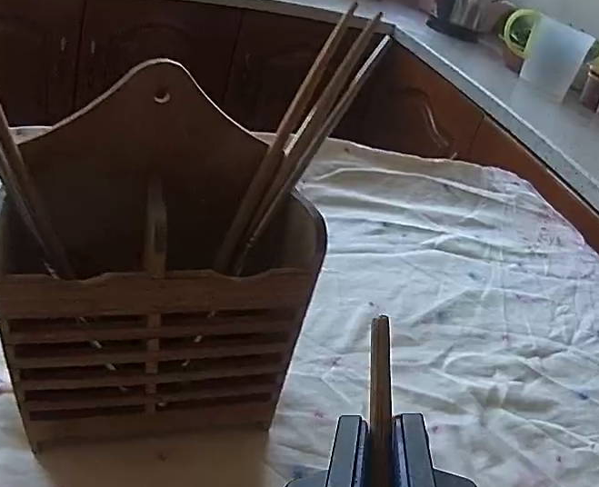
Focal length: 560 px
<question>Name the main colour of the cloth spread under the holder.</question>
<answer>White or cream</answer>
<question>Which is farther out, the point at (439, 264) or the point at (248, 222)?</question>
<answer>point at (439, 264)</answer>
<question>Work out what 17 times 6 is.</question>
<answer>17 times 6 is 102.</answer>
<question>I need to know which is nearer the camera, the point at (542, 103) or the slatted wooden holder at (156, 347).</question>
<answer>slatted wooden holder at (156, 347)</answer>
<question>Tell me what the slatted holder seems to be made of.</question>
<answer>Wood</answer>
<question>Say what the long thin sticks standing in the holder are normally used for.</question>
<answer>Picking up food</answer>
